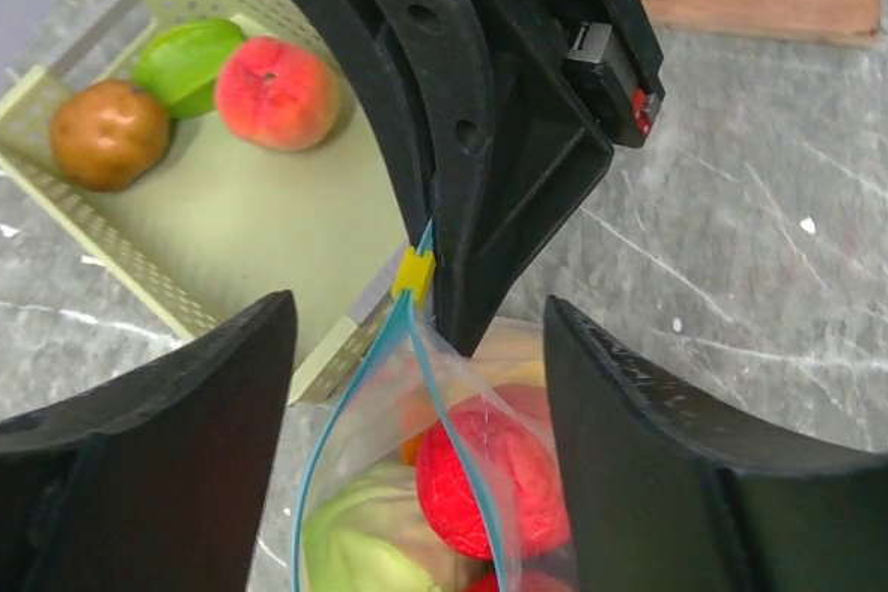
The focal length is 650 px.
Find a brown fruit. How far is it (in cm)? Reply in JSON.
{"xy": [110, 133], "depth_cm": 42.9}
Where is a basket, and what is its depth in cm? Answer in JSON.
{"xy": [95, 231], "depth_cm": 40.8}
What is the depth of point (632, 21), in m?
0.160
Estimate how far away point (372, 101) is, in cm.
16.6
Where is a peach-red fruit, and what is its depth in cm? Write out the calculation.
Location: (279, 92)
Endpoints: (219, 75), (337, 114)
Span in the image = √((337 − 219)² + (114 − 75)²) = 124 px
True span ≈ 8.0 cm
Depth = focal length × true span / span in the image = 650 × 8.0 / 124 = 41.9 cm
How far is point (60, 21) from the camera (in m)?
0.556
